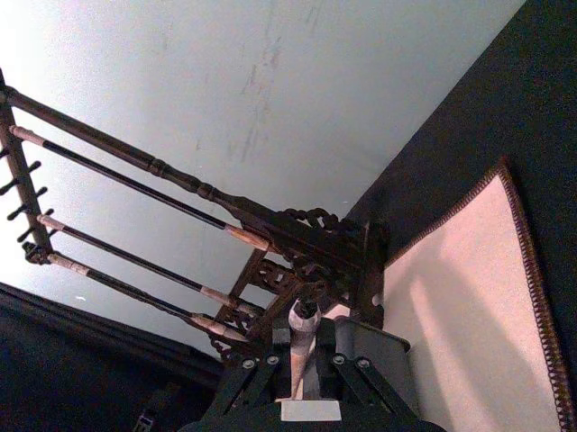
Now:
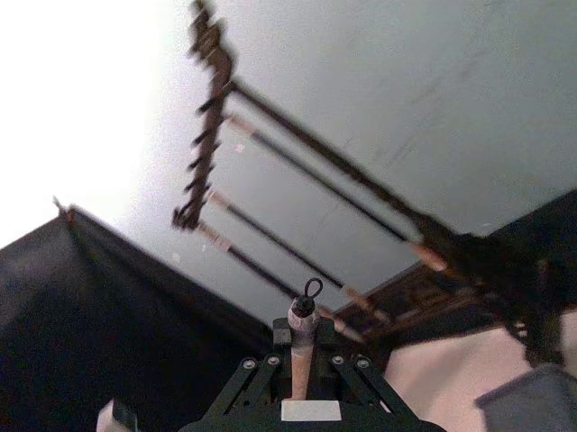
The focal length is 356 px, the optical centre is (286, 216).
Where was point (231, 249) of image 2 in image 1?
[90, 273]
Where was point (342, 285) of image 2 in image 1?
[200, 287]
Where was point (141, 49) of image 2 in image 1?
out of view
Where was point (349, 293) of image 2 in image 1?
[209, 294]
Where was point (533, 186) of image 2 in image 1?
[368, 157]
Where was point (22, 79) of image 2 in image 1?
out of view
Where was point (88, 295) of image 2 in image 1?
out of view
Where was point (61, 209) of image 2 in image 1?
out of view
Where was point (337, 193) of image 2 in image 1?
[146, 192]
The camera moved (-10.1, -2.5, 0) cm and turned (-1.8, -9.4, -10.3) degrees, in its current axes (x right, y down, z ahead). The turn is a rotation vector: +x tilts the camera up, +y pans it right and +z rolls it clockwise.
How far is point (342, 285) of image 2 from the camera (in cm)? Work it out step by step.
In image 1: (200, 287)
Lens distortion: small
Corrected for the turn = (200, 287) rotated by (1.8, 9.4, 10.3) degrees = (250, 263)
Disparity in x = 250 - 342 = -92 px
Pixels from centre = 250 - 286 = -36 px
Depth = (focal length · move right - pixels from centre · move ahead) / disparity = (356 · (-10.1) - (-36) · 0) / (-92) = (-3595.6 - 0) / (-92) = -3595.6 / (-92) = 39.1 cm
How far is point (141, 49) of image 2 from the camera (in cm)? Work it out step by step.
In image 1: out of view, so can't triangulate
Estimated depth ≈ 54.4 cm
